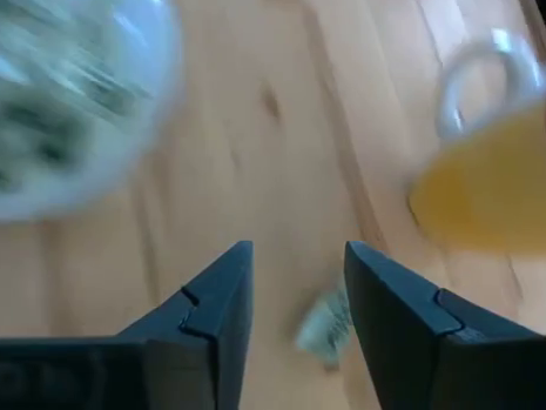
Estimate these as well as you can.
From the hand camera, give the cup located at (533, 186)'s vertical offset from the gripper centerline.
Moving 0.006 m up aligns it.
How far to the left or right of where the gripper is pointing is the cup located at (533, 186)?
That's 0.095 m to the right.
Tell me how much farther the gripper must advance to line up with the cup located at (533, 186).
0.050 m from the fingertips.
